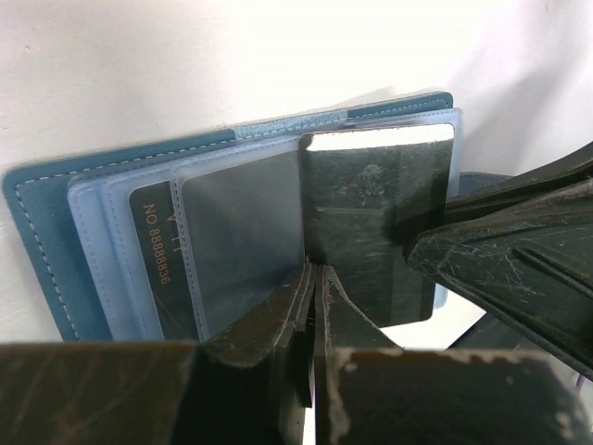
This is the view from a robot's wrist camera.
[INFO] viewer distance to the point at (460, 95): 0.172 m
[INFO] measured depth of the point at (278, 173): 0.130 m
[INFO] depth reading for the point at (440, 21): 0.151 m
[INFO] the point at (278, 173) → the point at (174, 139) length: 0.033 m
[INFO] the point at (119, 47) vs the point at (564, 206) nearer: The point at (119, 47)
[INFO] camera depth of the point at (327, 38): 0.128 m
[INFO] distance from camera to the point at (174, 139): 0.114 m
